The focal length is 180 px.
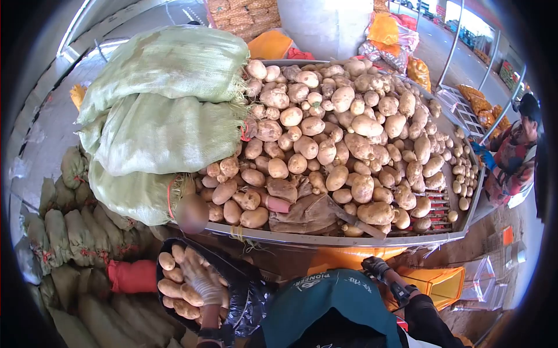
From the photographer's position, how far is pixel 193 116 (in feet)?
1.50

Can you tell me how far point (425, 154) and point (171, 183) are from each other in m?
0.84

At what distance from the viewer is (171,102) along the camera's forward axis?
0.46 meters

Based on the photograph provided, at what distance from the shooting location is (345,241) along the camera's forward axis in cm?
45.9

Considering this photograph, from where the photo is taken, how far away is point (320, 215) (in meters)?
0.51

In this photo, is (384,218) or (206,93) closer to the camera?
(384,218)

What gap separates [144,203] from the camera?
46.2cm

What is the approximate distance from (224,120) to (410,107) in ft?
2.08

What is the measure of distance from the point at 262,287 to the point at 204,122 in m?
0.70

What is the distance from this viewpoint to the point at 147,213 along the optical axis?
47.2 centimetres

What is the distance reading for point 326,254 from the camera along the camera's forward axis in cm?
73.5

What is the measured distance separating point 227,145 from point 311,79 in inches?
14.01

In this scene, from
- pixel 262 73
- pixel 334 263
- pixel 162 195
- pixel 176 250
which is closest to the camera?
pixel 162 195

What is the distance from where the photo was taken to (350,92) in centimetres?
49.3

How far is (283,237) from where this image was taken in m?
0.49

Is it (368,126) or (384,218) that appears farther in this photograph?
(368,126)

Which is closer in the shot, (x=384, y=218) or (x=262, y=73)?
(x=384, y=218)

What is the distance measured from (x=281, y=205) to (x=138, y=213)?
1.574 ft

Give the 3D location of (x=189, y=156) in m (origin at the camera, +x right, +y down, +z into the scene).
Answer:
(-0.259, -0.066, 0.482)

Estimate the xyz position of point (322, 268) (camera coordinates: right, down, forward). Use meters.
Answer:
(0.255, 0.498, 0.870)

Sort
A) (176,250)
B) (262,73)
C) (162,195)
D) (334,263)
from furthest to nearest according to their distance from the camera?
(334,263), (176,250), (262,73), (162,195)

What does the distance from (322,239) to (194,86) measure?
0.58 meters

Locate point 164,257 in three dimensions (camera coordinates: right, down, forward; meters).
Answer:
(-0.453, 0.321, 0.568)
